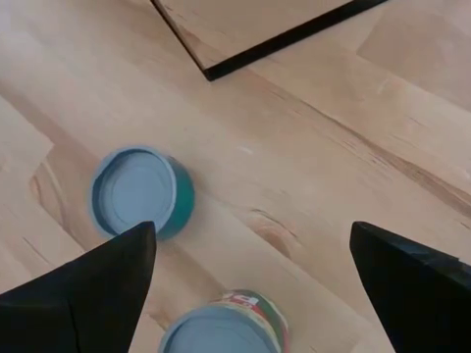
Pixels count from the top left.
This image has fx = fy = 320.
In the wrist view, the vertical jog that puts the tool tip in line with the blue-grey lid at pixel 214,328 is 7.0 cm down.
Distance from the claw tips to the short teal can at pixel 142,185 is estimated at 12.2 cm.
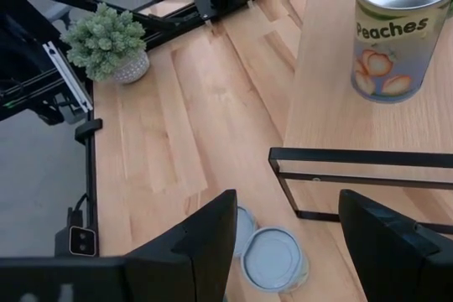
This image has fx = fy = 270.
In the wrist view, the vertical jog that puts the tool tip in line with the can at pixel 399,25 is 7.3 cm up.
